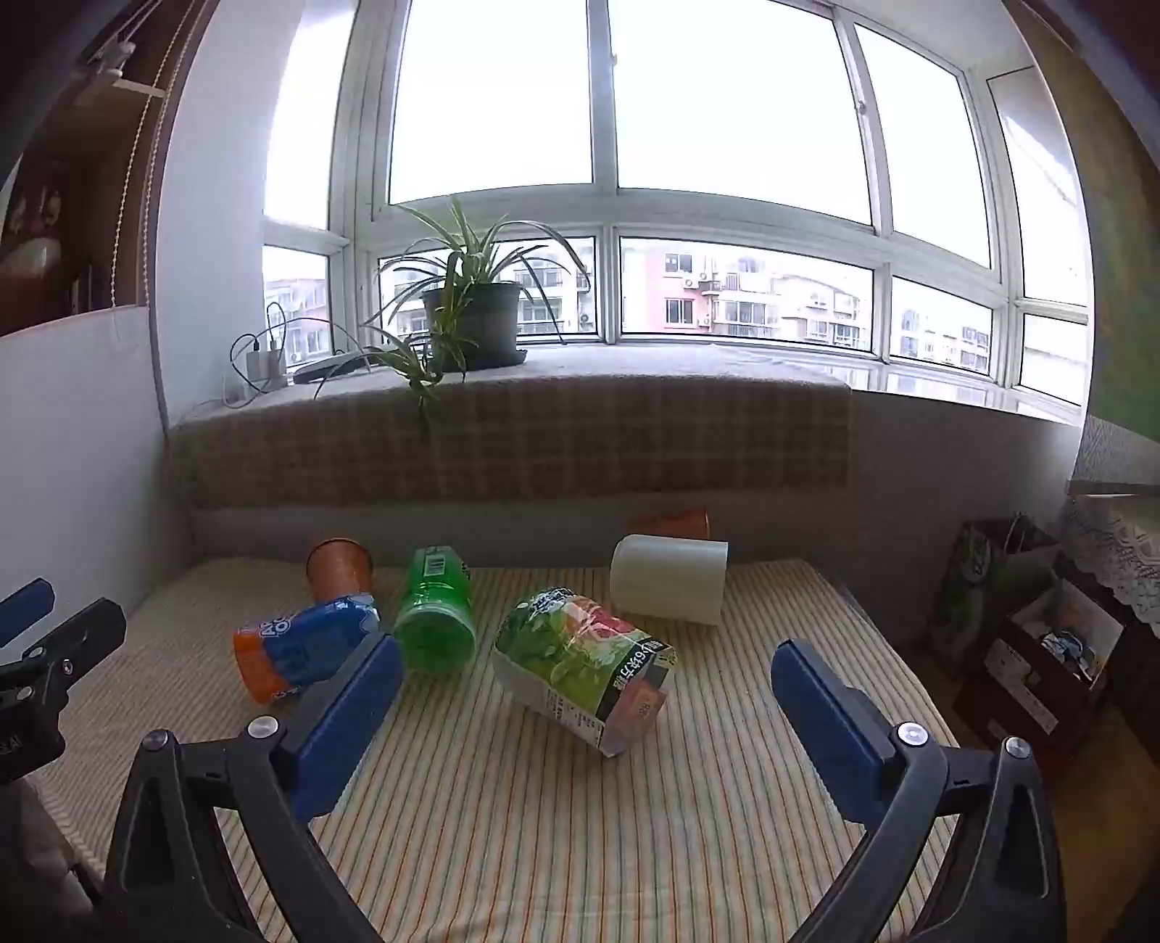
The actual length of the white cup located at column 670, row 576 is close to 97 millimetres.
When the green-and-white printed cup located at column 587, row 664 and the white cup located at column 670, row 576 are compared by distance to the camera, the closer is the green-and-white printed cup.
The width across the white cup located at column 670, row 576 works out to 69 millimetres.
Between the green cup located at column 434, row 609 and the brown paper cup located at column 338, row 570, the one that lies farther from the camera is the brown paper cup.
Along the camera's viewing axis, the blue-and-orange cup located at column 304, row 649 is 268 millimetres out.
